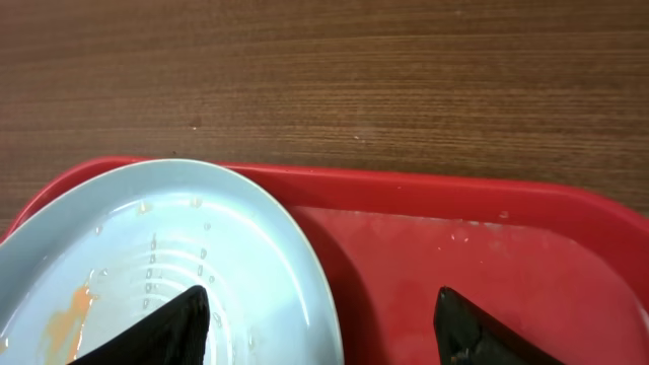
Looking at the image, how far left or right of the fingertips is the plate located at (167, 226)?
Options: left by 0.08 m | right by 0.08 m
left by 0.08 m
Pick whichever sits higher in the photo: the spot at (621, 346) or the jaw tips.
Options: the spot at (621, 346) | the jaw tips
the jaw tips
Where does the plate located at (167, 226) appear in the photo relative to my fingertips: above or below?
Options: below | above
above
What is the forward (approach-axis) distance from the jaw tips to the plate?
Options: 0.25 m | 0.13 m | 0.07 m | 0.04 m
0.07 m
